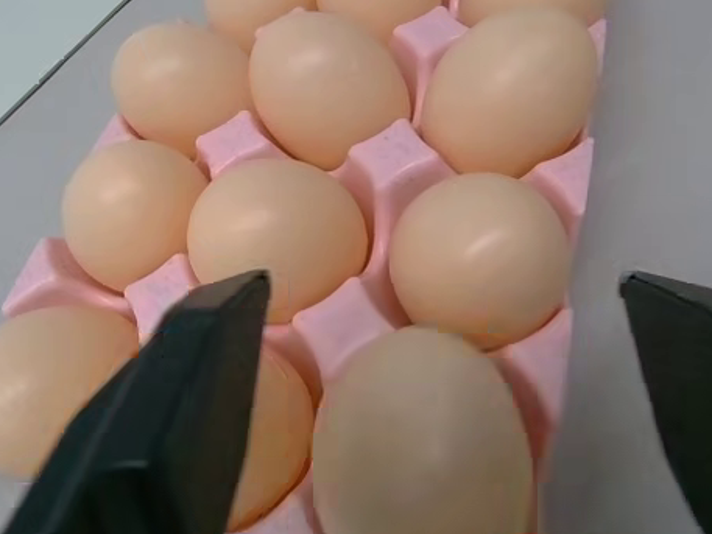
[request] Given the egg near <422, 461> and point <469, 203>, return the one closer to the camera.
[reply] The egg near <422, 461>.
[request] Which of point <184, 414> and point <105, 263> is at the greater distance from the camera?
[reply] Point <105, 263>.
[request] Point <345, 193> is how far from the camera?
[reply] 0.15 m.
[request] Quick one: depth of point <676, 245>?
[reply] 0.16 m.
[request] How far away from the viewer does point <234, 87> sit?
[reply] 0.17 m.
[request] Compute the depth of point <251, 281> in camera coordinates.
[reply] 0.10 m.
[request] how far away is point <105, 263> from the egg near <422, 461>
[reply] 0.10 m.
